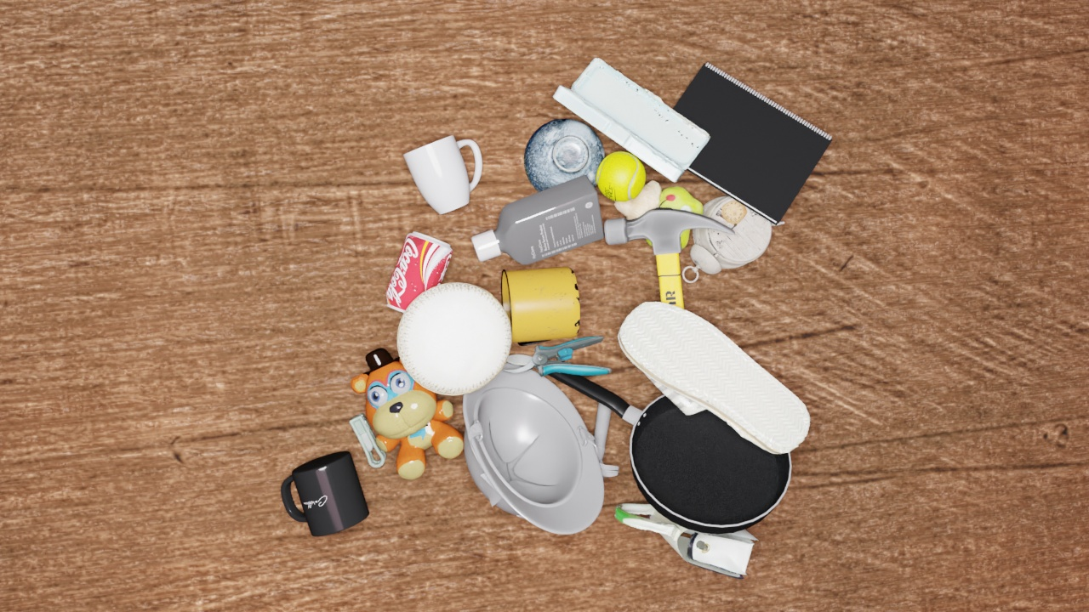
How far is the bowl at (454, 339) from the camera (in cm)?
101.5
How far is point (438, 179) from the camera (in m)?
1.01
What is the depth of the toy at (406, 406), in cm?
103.5
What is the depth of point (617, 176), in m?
1.01
